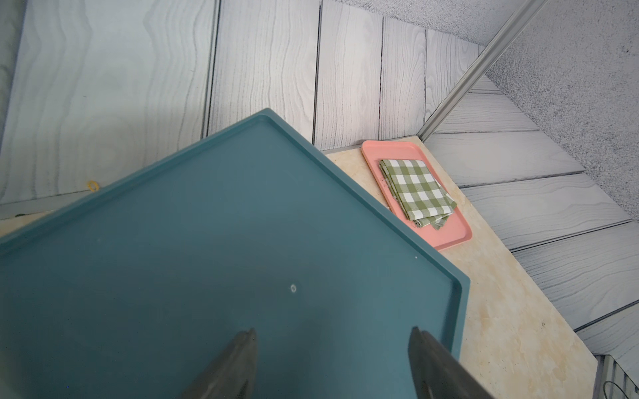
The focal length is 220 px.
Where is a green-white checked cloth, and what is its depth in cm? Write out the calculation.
Pixel: (427, 204)
Edge pixels: (391, 159), (442, 225)
Size in pixels = sqrt((442 - 391)**2 + (225 - 159)**2) = 83 px
Physical size ~ 19.1 cm
Depth = focal length * physical size / size in pixels = 220 * 19.1 / 83 = 50.6 cm
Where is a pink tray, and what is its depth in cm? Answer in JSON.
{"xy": [456, 233], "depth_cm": 54.1}
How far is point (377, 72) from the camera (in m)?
0.455
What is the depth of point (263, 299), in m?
0.122
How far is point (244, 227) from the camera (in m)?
0.139
